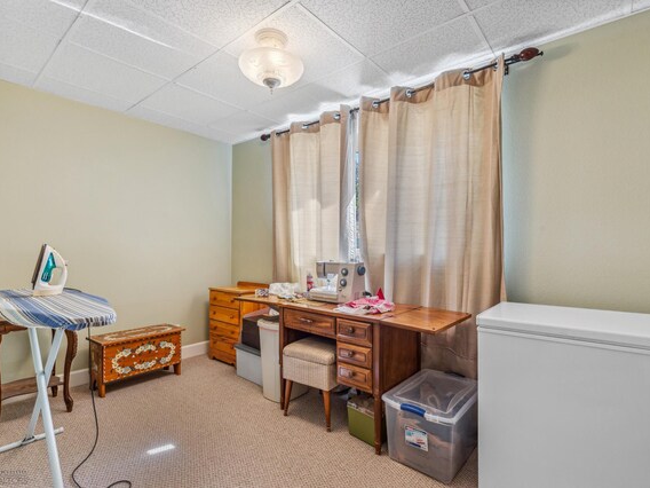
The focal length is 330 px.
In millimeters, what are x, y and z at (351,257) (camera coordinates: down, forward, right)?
(118, 2998, 243)

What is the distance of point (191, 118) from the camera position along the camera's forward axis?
3318 mm

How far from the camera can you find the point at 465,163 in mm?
2212

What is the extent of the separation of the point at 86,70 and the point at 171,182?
1320mm

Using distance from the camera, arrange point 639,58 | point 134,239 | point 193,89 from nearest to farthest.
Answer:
point 639,58
point 193,89
point 134,239

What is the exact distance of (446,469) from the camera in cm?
174

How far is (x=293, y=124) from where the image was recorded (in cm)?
328

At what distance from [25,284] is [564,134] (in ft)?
13.2

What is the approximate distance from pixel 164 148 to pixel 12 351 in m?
2.19

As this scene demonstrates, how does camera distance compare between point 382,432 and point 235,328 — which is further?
point 235,328

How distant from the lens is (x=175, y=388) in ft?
9.46

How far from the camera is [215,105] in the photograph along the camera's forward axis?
118 inches

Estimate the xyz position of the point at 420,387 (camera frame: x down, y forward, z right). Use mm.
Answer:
(930, 2164, 620)

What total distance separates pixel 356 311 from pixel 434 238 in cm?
76

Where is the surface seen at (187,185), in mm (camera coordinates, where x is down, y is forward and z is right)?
(-655, 3732, -1531)

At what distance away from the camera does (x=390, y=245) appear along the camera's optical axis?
8.31 ft

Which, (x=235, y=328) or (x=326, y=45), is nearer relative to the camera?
(x=326, y=45)

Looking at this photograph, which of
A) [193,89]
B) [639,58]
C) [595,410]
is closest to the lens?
[595,410]

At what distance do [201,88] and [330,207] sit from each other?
4.64 ft

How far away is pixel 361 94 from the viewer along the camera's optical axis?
2761 millimetres

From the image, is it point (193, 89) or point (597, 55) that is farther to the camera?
point (193, 89)

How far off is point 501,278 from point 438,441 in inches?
39.6

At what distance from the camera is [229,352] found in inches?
136
